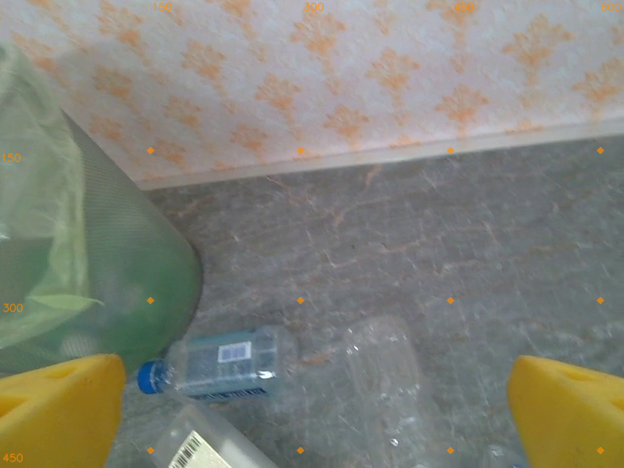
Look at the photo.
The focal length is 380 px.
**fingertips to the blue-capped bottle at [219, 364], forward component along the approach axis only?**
18.8 centimetres.

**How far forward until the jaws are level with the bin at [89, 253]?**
Estimated 20.5 centimetres.

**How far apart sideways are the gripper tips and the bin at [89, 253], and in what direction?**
My estimate is 18.8 centimetres to the left.

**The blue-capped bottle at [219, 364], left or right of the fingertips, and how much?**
8.8 centimetres to the left to line up with the blue-capped bottle at [219, 364].

